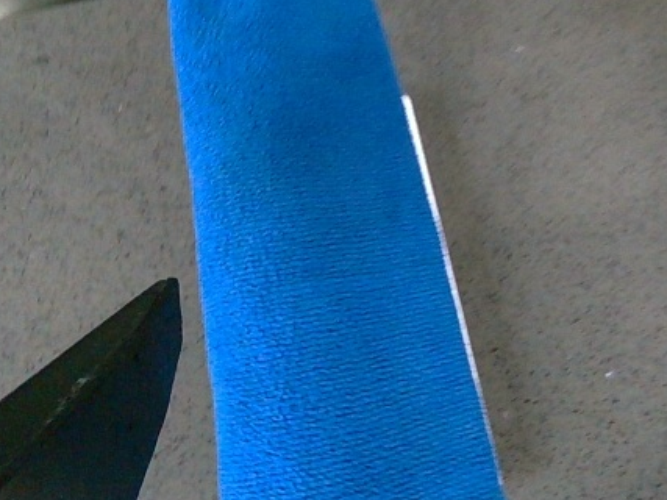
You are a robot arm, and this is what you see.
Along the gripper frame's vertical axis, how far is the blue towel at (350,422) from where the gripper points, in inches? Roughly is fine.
4 down
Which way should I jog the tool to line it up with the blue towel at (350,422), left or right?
left
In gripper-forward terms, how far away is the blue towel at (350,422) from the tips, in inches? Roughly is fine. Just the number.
2
